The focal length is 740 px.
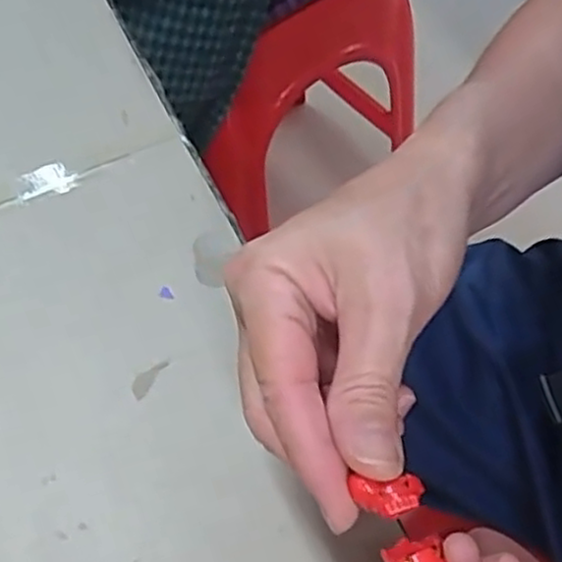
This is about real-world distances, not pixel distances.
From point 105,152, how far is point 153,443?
0.47 metres

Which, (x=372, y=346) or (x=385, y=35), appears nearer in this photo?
(x=372, y=346)

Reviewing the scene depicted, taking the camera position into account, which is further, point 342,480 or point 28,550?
point 28,550

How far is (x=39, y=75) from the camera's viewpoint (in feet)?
2.09

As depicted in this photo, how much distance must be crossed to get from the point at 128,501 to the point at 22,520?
3.9 centimetres

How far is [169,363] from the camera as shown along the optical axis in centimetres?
29.7

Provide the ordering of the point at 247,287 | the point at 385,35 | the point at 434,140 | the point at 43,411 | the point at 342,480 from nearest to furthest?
1. the point at 342,480
2. the point at 247,287
3. the point at 434,140
4. the point at 43,411
5. the point at 385,35

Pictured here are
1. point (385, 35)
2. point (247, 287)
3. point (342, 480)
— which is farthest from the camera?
point (385, 35)

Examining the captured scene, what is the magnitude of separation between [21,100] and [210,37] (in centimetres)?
17.7

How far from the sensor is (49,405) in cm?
29.1

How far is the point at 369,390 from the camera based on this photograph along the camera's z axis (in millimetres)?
209

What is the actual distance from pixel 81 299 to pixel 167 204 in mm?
58

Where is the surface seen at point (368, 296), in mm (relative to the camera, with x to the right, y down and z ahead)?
(26, 5, 214)

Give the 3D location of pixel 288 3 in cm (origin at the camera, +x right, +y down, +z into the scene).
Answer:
(0.7, -26.6, 73.0)

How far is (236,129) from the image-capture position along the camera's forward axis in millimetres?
765

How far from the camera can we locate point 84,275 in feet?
1.06

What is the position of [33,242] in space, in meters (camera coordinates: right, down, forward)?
(-0.111, -0.017, 0.333)

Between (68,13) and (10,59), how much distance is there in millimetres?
65

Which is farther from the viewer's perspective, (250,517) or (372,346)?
(250,517)

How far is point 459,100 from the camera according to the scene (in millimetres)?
286

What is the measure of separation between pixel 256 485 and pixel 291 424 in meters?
0.07

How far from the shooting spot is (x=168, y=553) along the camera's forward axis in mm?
258

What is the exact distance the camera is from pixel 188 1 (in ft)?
2.15
